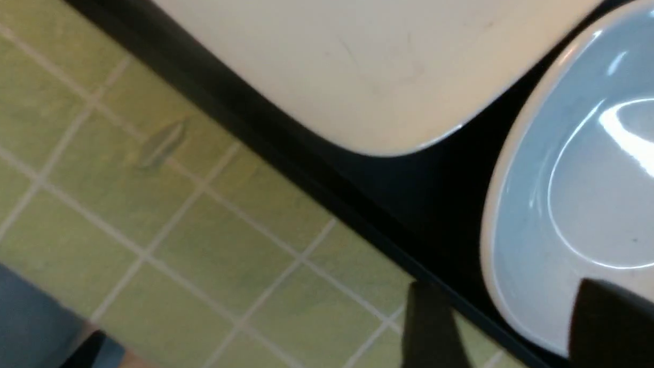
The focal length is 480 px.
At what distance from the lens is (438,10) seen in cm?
16.6

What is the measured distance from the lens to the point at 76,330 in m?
0.211

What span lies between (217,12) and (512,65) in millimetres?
100

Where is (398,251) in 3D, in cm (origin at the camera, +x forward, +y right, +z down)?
(18.5, 2.7, 2.6)

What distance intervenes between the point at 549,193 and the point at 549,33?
5.7 centimetres

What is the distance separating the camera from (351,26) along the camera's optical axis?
0.167 metres

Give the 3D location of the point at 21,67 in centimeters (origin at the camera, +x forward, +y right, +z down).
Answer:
(18.0, -11.2, -4.3)

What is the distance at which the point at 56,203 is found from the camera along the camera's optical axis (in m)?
0.195

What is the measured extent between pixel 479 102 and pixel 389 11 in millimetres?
43

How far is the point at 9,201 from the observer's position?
0.195 meters

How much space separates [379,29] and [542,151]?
72 mm

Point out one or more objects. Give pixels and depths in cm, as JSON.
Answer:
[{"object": "small glossy white bowl", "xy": [595, 205], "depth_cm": 18.2}]

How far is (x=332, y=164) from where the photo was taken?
0.179 metres

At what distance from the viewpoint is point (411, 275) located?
0.613 ft

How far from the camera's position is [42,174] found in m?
0.192
